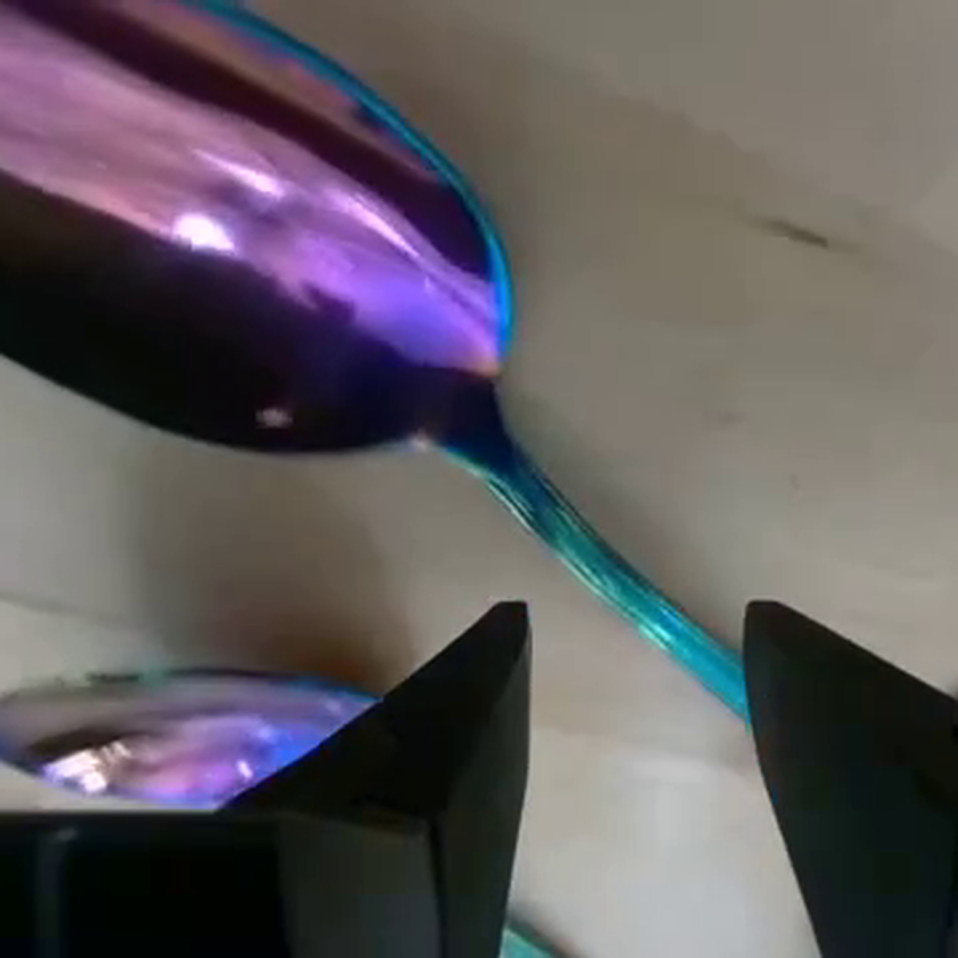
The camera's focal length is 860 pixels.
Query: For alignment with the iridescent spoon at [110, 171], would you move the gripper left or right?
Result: left
